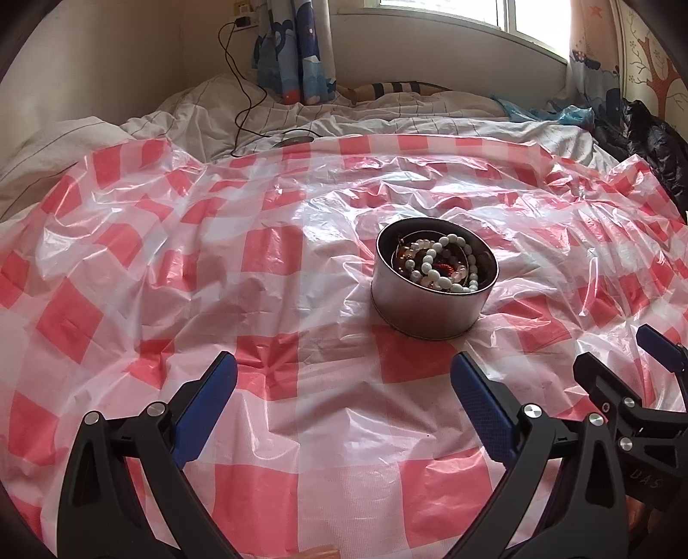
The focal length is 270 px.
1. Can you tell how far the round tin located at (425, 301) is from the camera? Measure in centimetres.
The depth is 16.4 centimetres.
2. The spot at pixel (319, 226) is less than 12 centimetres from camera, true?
No.
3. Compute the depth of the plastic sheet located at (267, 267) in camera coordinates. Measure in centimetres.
22.5 centimetres.
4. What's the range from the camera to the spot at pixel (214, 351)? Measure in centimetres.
Roughly 18.8 centimetres.
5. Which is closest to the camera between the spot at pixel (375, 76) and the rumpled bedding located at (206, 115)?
The rumpled bedding located at (206, 115) is the nearer one.
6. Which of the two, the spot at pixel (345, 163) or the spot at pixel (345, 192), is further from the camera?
The more distant is the spot at pixel (345, 163).
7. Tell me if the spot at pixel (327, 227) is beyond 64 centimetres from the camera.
No.
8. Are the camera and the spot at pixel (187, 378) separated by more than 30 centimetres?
No.
